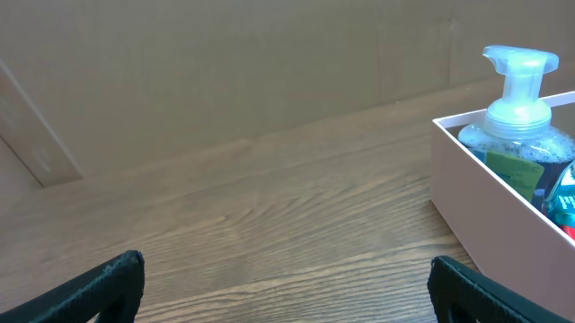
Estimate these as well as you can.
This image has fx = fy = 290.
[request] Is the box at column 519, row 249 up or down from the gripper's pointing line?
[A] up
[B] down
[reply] [B]
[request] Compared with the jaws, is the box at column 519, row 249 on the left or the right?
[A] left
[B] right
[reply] [B]
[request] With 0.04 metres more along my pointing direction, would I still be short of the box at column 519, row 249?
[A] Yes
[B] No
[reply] [A]
